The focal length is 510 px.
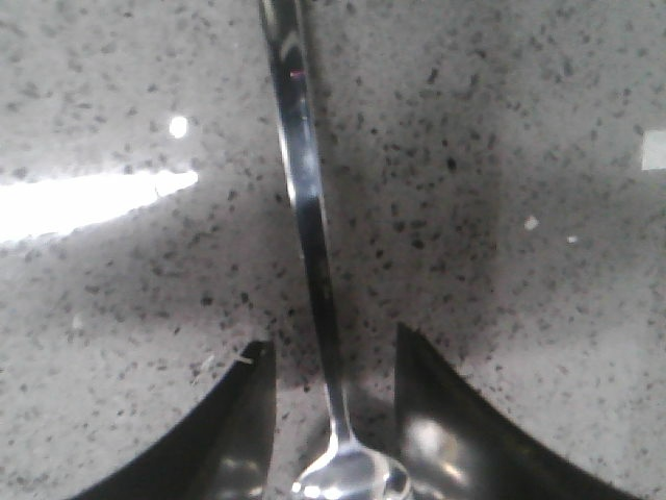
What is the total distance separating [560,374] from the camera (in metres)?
0.148

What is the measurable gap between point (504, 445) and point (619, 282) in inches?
3.51

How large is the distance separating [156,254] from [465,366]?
0.087 metres

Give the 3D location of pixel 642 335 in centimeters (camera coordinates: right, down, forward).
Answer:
(8.9, 2.8, 14.8)

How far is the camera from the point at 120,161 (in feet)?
0.367

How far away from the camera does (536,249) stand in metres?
0.134

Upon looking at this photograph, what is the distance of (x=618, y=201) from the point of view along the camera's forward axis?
13.2 centimetres

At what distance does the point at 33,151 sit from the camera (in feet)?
0.357

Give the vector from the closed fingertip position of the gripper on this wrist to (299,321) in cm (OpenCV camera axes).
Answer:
(-1.1, -1.1, 1.4)

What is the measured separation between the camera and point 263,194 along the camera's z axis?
119mm

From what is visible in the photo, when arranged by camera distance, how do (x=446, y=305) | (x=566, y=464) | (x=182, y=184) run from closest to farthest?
(x=566, y=464), (x=182, y=184), (x=446, y=305)

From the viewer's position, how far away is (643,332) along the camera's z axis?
14.8 centimetres

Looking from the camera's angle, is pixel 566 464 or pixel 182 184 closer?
pixel 566 464

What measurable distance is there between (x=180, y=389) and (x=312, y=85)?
0.270 feet

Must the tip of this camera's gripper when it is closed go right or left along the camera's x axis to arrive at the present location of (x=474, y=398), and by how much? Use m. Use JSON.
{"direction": "right", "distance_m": 0.021}

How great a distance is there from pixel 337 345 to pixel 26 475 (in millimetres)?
88

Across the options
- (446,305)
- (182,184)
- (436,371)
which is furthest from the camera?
(446,305)

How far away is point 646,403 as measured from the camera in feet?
0.515

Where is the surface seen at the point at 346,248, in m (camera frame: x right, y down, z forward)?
(0.004, 0.003, 0.126)

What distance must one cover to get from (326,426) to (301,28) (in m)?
0.102

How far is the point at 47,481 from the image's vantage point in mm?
136

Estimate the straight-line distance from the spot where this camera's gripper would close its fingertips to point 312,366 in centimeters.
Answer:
2.1

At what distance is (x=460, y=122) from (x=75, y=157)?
0.086 m

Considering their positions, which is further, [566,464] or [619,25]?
[619,25]

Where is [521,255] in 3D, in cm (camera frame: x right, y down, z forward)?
(5.0, 0.5, 13.4)

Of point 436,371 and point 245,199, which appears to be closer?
point 436,371

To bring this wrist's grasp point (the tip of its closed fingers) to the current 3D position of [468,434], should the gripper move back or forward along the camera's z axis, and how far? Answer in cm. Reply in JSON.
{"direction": "back", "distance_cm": 4.1}
